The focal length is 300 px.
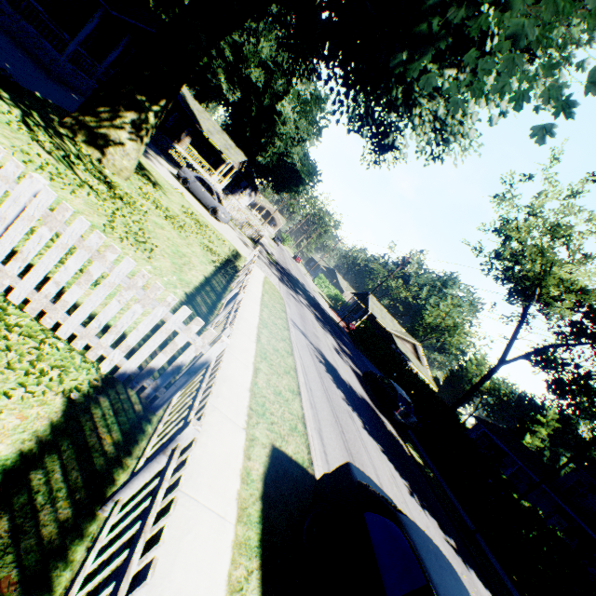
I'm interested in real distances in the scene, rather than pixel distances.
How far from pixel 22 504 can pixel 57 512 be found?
0.91ft

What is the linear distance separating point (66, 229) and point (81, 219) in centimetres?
25

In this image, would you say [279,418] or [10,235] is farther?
[279,418]

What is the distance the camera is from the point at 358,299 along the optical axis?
5472 centimetres

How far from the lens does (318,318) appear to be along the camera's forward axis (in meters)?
27.9

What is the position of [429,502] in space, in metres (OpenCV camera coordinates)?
(5.16, 8.00, 11.66)

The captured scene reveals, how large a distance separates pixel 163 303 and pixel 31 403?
165cm

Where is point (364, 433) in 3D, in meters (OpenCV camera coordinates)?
(2.60, 5.30, 11.66)

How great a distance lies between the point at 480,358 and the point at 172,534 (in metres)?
87.1

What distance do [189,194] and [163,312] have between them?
68.7 ft

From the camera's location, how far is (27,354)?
3.46 meters

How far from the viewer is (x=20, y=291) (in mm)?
3697

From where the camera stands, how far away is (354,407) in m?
13.4

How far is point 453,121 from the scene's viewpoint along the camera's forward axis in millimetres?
10023

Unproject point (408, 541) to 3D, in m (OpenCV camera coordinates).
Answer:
(1.38, 3.05, 3.73)

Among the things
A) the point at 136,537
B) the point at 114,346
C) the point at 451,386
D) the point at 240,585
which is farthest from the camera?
the point at 451,386

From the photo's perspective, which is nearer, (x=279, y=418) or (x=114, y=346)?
(x=114, y=346)

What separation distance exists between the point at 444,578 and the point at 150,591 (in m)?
3.27

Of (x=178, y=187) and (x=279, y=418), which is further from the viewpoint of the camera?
(x=178, y=187)

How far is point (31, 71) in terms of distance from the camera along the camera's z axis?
42.5 feet

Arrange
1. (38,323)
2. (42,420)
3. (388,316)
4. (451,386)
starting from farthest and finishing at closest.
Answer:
(451,386), (388,316), (38,323), (42,420)

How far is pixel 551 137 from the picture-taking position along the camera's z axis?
5.39m

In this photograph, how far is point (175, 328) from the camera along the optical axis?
13.1 ft
